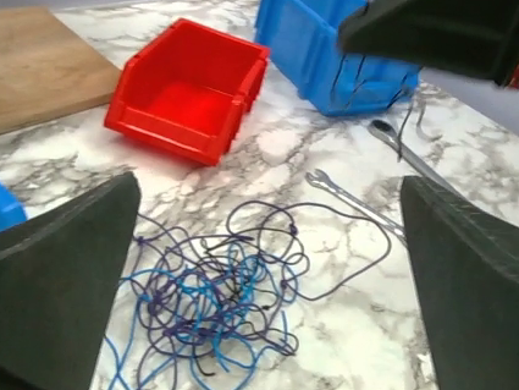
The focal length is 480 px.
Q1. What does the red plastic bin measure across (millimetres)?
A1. 127 mm.

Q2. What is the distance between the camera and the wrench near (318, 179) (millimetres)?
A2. 530 mm.

